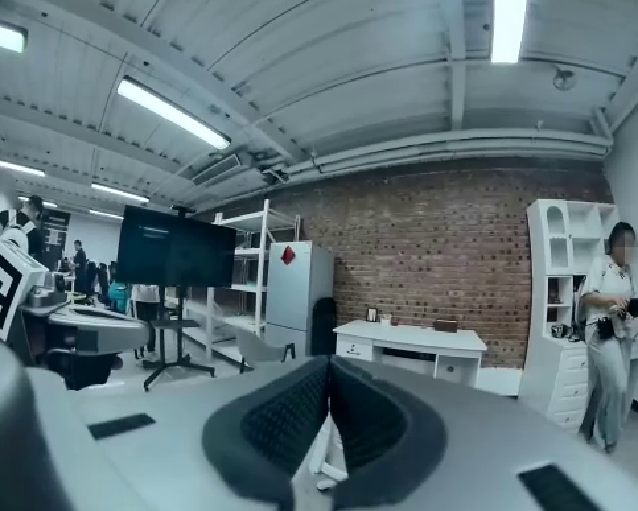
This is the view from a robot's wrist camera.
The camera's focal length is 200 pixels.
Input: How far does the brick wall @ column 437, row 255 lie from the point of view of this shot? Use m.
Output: 1.77
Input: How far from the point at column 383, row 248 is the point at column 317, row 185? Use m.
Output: 1.25
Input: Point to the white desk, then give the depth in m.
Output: column 412, row 340, 1.35 metres
